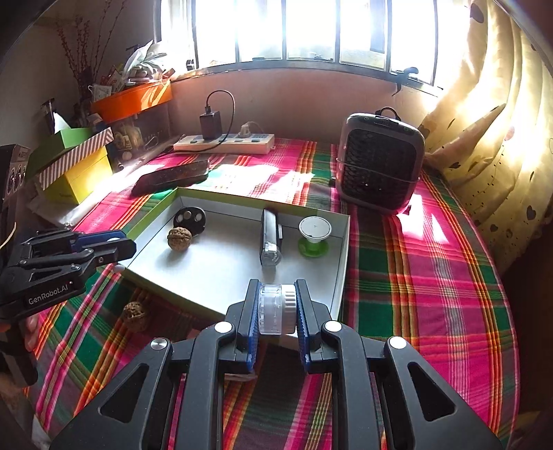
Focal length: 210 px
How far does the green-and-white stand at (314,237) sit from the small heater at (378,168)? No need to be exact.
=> A straight line from the small heater at (378,168) to the green-and-white stand at (314,237) would be 13 cm long.
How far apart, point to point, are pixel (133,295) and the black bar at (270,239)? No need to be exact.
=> A string stretched from pixel (133,295) to the black bar at (270,239) would measure 17 cm.
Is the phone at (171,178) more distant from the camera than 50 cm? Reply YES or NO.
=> NO.
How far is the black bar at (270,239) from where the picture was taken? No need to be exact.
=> The scene depth at the black bar at (270,239) is 21 cm.
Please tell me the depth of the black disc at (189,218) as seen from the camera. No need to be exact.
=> The black disc at (189,218) appears at a camera distance of 25 cm.
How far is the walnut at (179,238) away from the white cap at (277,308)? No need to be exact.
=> The real-world distance between the walnut at (179,238) and the white cap at (277,308) is approximately 17 cm.
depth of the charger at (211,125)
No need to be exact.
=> The camera sees the charger at (211,125) at a depth of 44 cm.
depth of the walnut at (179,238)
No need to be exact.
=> Measured from the camera, the walnut at (179,238) is 23 cm away.
